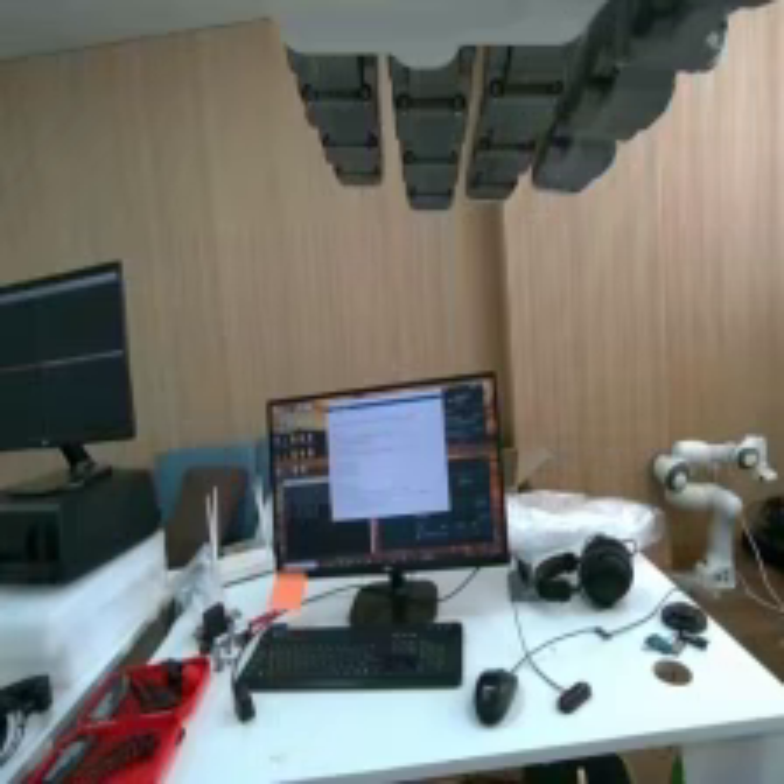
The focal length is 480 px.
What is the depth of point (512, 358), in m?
2.564
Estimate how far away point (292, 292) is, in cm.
273.9
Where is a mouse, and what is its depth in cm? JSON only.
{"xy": [495, 691], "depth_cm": 79.3}
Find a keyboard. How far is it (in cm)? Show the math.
Position in the image: (383, 656)
Edges: (249, 659), (459, 655)
Apparent size = sqrt((459 - 249)^2 + (659 - 655)^2) = 210 px
Real size ≈ 43.1 cm
Distance from the camera = focal length * real size / apparent size = 480 * 43.1 / 210 = 98.5 cm
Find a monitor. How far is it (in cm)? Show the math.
Position in the image: (390, 481)
Edges: (276, 508), (503, 493)
Apparent size = sqrt((503 - 276)^2 + (508 - 493)^2) = 227 px
Real size ≈ 52.8 cm
Distance from the camera = focal length * real size / apparent size = 480 * 52.8 / 227 = 111.6 cm
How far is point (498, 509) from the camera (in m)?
1.060
